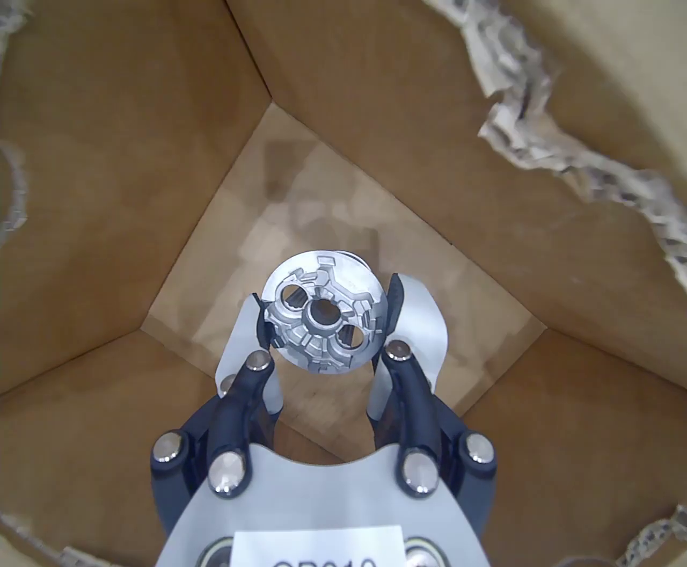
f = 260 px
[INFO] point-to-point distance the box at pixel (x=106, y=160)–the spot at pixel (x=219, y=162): 3.3 in
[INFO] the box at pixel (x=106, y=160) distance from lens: 4.1 in
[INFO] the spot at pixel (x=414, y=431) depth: 2.6 in
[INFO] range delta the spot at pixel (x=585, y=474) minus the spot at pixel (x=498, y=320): -3.4 in
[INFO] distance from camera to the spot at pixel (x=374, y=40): 2.8 in
